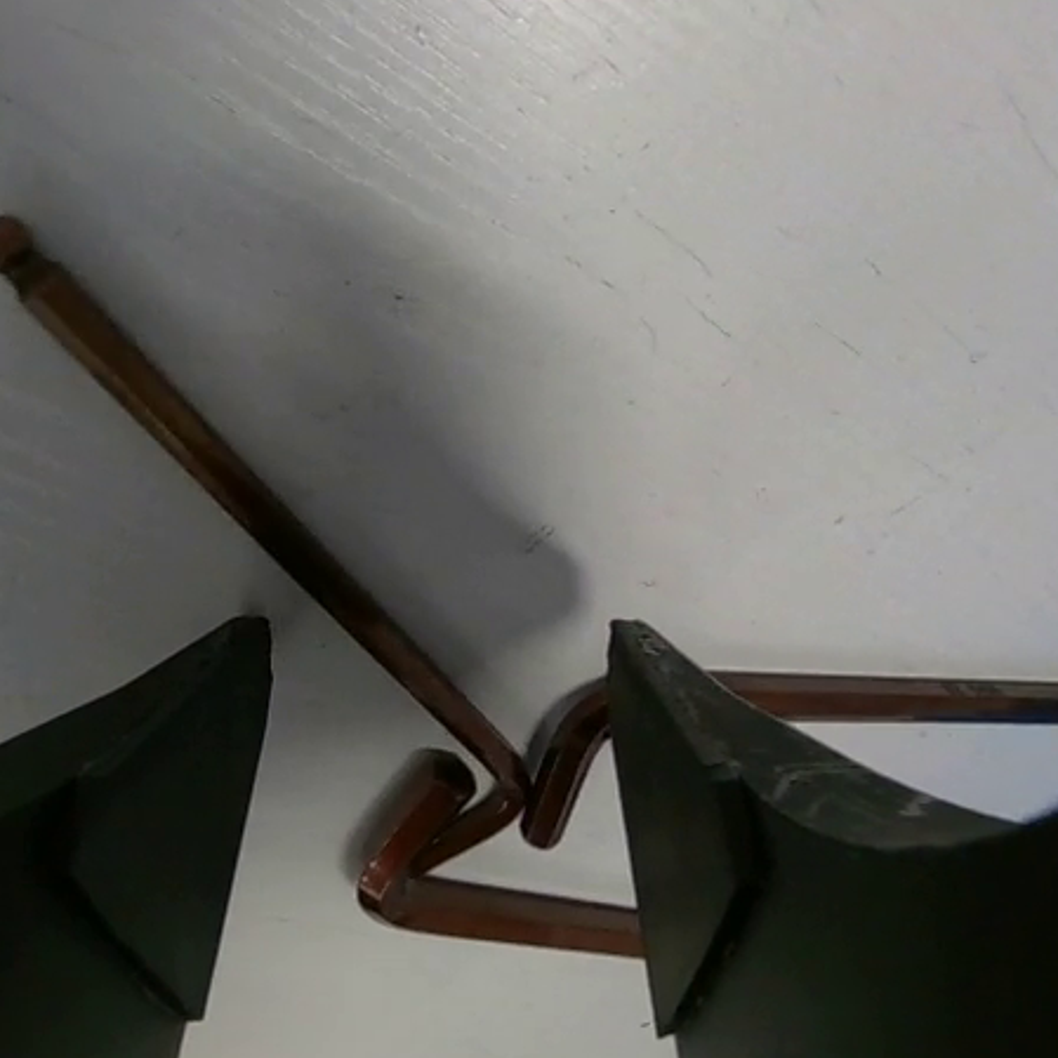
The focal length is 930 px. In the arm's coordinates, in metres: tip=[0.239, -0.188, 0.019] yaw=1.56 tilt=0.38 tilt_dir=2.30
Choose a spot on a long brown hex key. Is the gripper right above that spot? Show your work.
Long brown hex key: at (441, 821)
Where the gripper would land: (422, 607)
Gap right in the image ≈ 0.003 m
Gap up in the image ≈ -0.055 m
Image right, in the arm's axes = (cos(yaw), sin(yaw)) = (cos(1.56), sin(1.56)) = (0.011, 1.000)
Image up, in the arm's axes = (-sin(yaw), cos(yaw)) = (-1.000, 0.011)
Move = gap right × image right + gap up × image up = 0.003 × (0.011, 1.000) + (-0.055) × (-1.000, 0.011) = (0.055, 0.002) m
New position = tip + move = (0.239, -0.188) + (0.055, 0.002) = (0.294, -0.186) m
Length of the move = √(0.055² + 0.002²) = 0.055 m
Lined up (within 0.02 m)? 0.055 ≥ 0.02, so no
